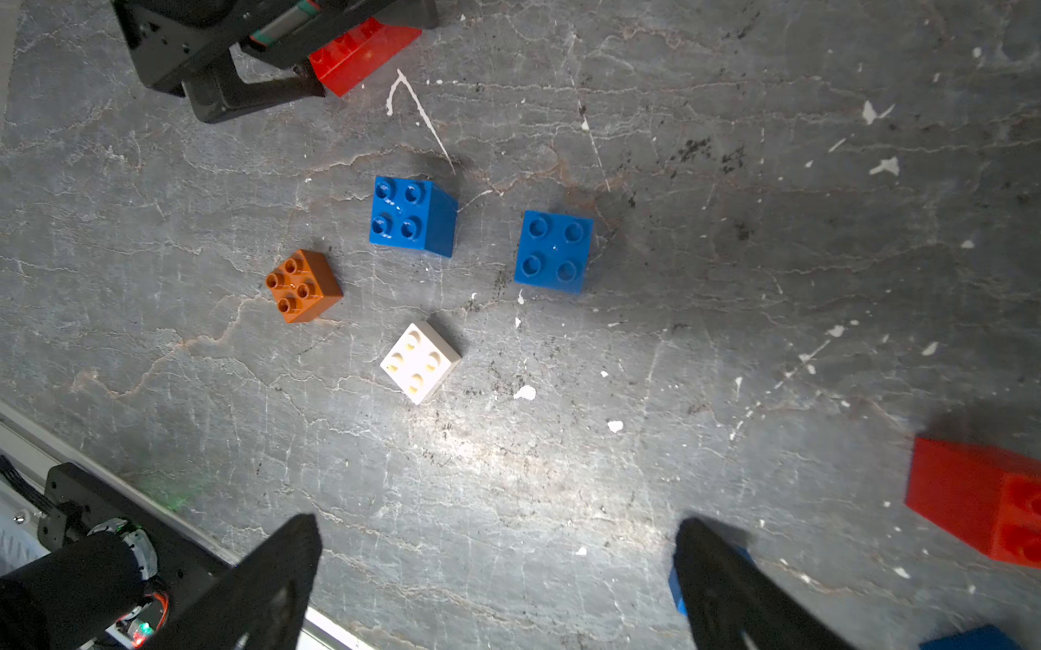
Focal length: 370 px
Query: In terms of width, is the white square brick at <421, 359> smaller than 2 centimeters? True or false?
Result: False
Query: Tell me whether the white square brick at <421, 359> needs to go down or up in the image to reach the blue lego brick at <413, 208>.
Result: up
